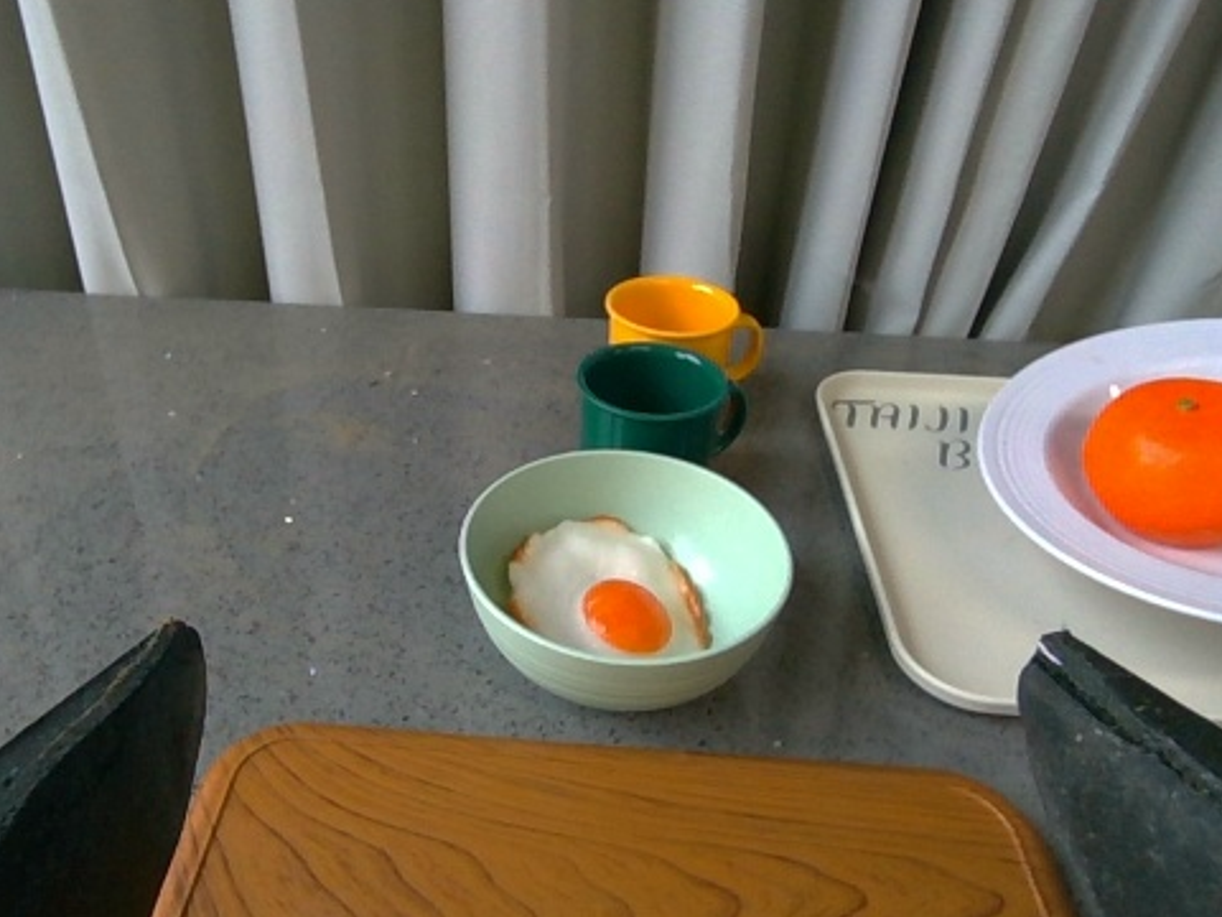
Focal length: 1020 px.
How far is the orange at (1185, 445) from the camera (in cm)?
45.5
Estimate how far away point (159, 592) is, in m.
0.456
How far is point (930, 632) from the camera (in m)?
0.436
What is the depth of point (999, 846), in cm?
33.7
